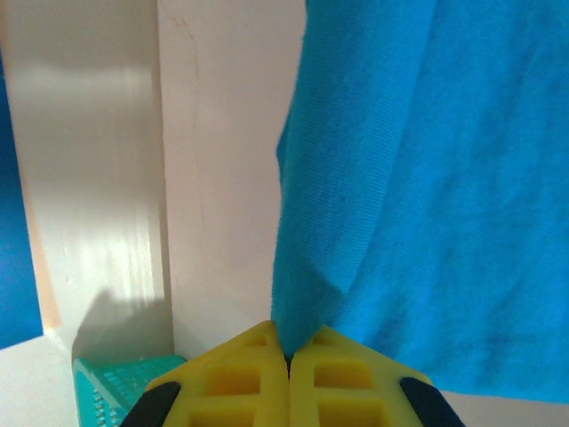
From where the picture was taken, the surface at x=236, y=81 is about 29.1 cm away.
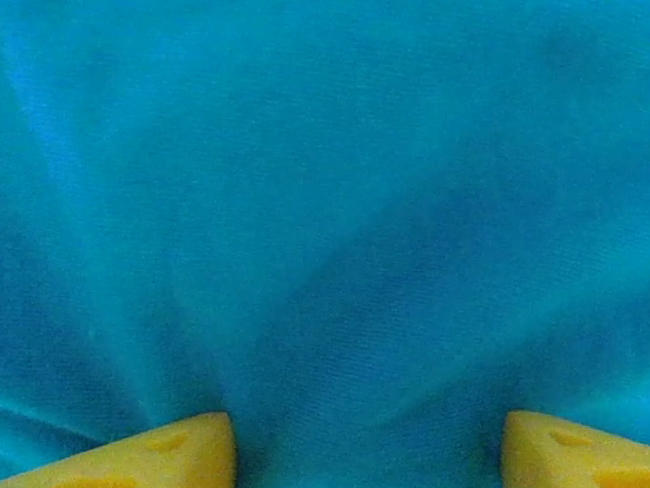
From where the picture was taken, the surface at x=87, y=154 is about 7.8 cm away.
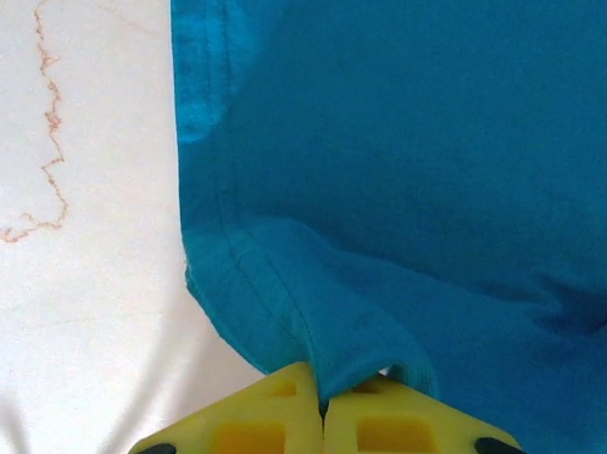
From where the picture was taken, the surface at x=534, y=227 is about 16.8 cm away.
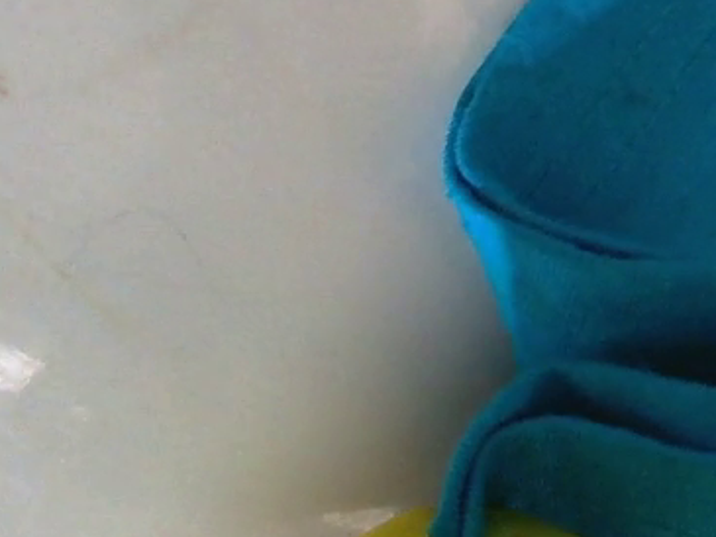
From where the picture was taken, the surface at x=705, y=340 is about 8.8 cm away.
